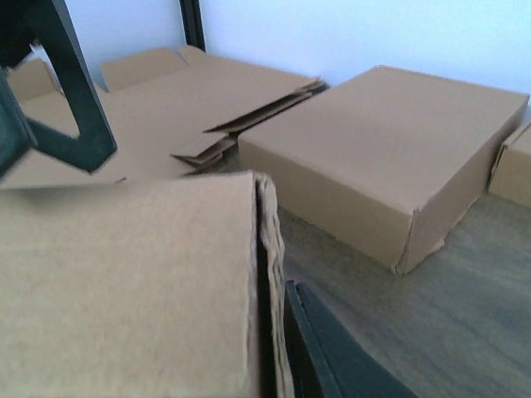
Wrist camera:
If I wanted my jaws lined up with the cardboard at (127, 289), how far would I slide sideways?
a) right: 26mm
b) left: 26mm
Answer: b)
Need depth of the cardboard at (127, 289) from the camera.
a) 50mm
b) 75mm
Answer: b)
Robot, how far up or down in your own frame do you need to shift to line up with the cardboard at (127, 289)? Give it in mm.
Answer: Up: 18mm
